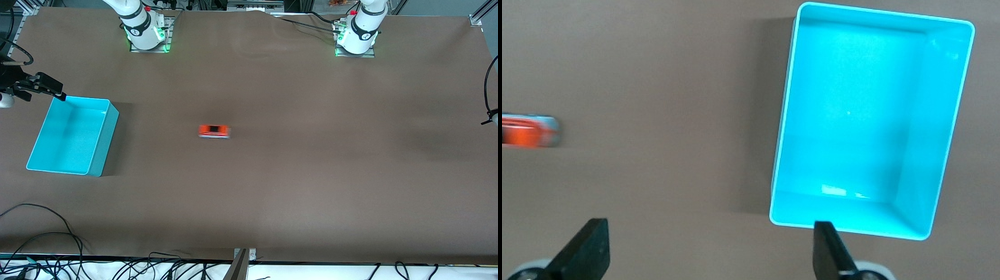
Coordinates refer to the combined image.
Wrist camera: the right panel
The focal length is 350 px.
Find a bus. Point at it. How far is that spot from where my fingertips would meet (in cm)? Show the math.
Where the fingertips would meet: pixel (714, 229), depth ≈ 16.4 cm
Bus: pixel (508, 132), depth ≈ 54.9 cm
Forward = object depth − fingertip depth = 54.9 − 16.4 = 38.5 cm
Right of the fingertips ≈ -35.2 cm
Down from the fingertips ≈ -1.1 cm
Total distance = √(forward² + right² + down²) = √(38.5² + (-35.2)² + (-1.1)²) = 52.2 cm
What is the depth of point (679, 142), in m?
0.597
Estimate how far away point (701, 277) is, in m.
0.638
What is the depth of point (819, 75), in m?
0.575
